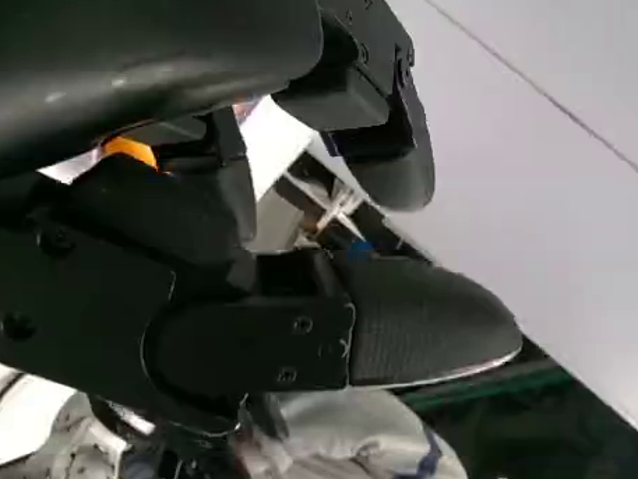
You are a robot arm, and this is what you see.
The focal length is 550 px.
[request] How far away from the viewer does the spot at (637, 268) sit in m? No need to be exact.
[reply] 0.64 meters
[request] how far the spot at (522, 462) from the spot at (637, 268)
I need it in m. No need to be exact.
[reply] 2.77 meters
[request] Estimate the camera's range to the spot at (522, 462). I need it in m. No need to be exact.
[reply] 3.03 meters
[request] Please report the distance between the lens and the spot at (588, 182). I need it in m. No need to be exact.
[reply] 0.60 meters
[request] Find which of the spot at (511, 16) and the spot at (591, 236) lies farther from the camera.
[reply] the spot at (591, 236)
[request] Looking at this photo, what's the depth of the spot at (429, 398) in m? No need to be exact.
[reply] 3.68 meters
